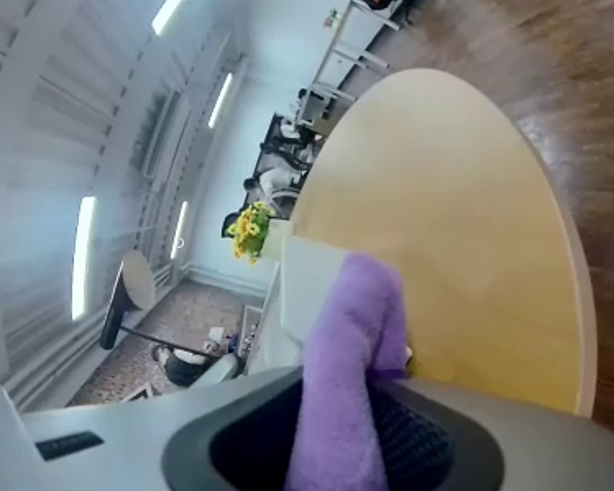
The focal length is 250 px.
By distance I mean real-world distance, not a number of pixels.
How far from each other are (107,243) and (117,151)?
1313 mm

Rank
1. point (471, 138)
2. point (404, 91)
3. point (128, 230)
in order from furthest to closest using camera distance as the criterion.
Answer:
point (128, 230) → point (404, 91) → point (471, 138)

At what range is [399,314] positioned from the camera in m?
0.105

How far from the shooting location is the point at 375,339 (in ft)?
0.326

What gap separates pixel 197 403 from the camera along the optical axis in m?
0.071

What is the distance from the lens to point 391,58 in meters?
2.443

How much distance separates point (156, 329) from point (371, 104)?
486.1 cm

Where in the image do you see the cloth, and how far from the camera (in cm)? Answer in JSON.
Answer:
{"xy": [358, 325], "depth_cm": 9.8}

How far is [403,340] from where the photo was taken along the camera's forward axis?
0.337 feet

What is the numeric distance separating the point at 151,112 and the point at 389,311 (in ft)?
14.910

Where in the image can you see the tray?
[286,293]

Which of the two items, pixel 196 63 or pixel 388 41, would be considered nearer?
pixel 388 41

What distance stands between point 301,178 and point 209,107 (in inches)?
127.20

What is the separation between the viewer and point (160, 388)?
9.085 feet

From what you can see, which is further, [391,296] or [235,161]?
[235,161]

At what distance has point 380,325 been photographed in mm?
101

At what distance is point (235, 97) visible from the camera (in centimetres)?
469.4

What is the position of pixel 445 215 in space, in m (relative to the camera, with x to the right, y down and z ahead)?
(0.094, -0.021, 0.154)

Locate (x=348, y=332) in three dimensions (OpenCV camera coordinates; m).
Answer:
(0.016, 0.035, 0.096)
